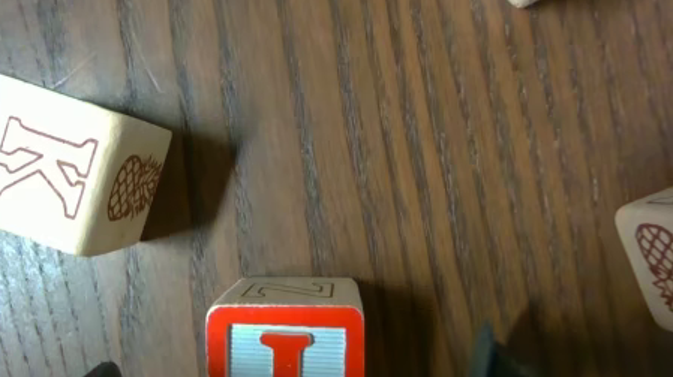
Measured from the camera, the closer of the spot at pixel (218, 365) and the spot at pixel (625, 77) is the spot at pixel (218, 365).
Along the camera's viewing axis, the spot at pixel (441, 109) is 11.9 cm out.
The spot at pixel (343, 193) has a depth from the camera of 12.0 cm.
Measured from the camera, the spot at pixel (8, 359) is 12.0 cm away.
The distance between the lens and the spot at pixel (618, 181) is 11.9 cm.
